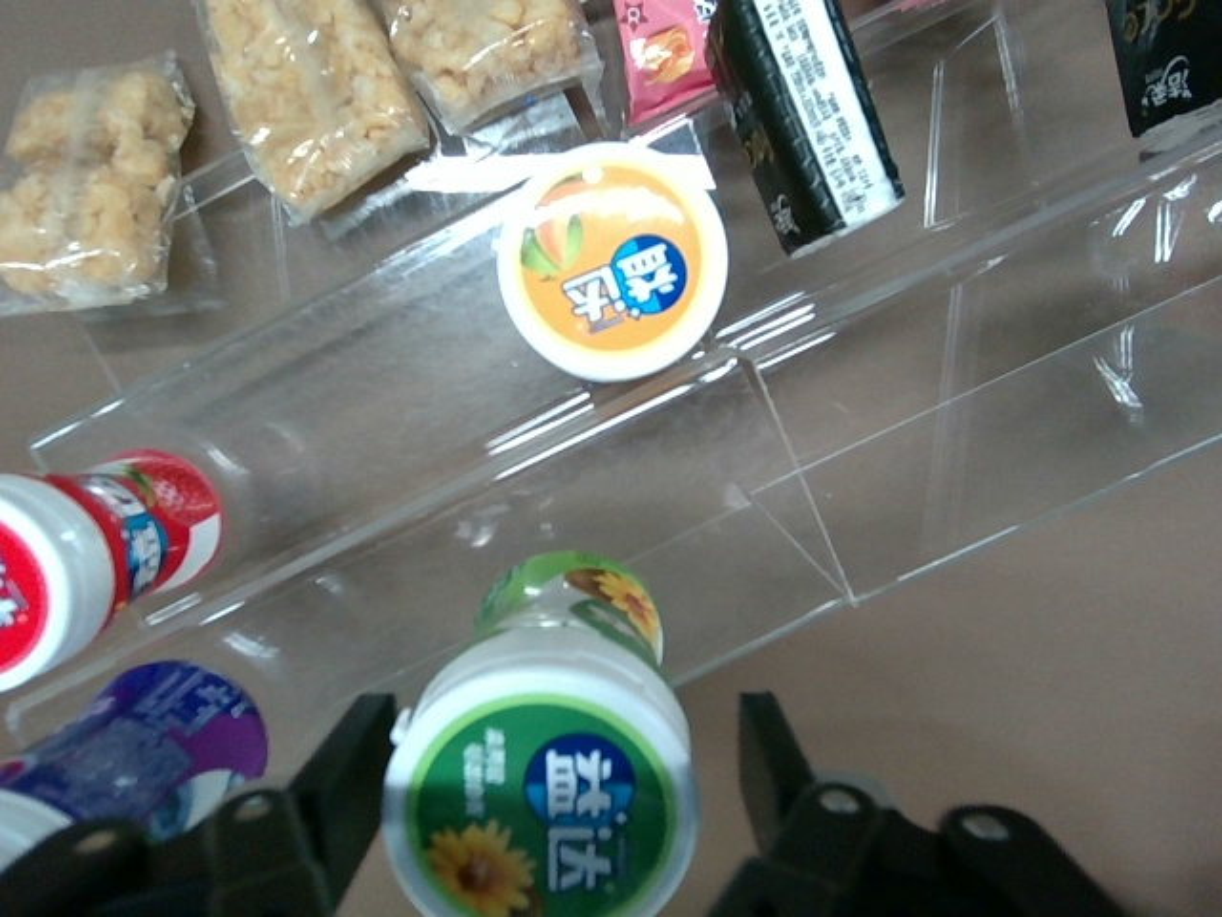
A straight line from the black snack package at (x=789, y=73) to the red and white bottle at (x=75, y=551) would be 22 centimetres long.
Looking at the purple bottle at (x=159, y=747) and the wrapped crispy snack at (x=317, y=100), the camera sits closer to the purple bottle.
